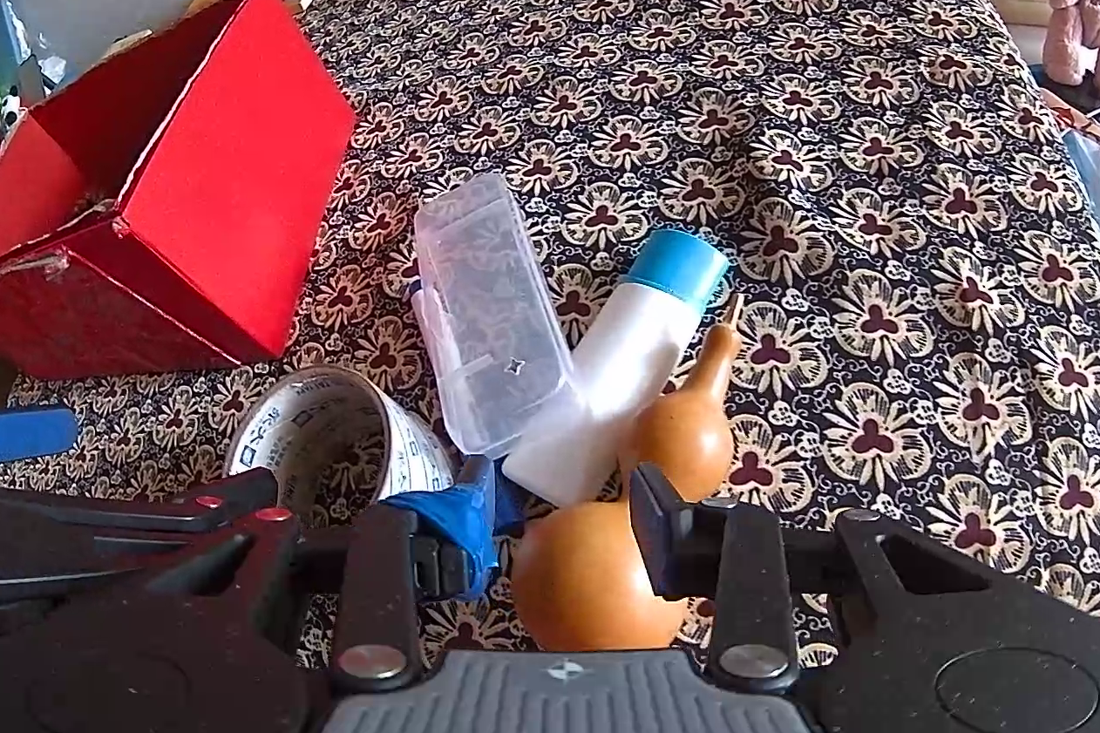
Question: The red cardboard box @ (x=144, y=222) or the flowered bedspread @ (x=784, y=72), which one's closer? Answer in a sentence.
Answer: Weighing the flowered bedspread @ (x=784, y=72) against the red cardboard box @ (x=144, y=222) for camera distance, the nearer is the red cardboard box.

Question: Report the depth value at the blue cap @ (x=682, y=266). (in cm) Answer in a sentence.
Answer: The depth of the blue cap @ (x=682, y=266) is 26 centimetres.

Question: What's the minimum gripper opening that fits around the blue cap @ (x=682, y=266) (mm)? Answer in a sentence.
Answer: The width across the blue cap @ (x=682, y=266) works out to 35 millimetres.

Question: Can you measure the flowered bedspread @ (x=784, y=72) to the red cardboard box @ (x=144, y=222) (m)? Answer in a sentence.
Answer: As the crow flies, the flowered bedspread @ (x=784, y=72) to the red cardboard box @ (x=144, y=222) is 0.33 metres.

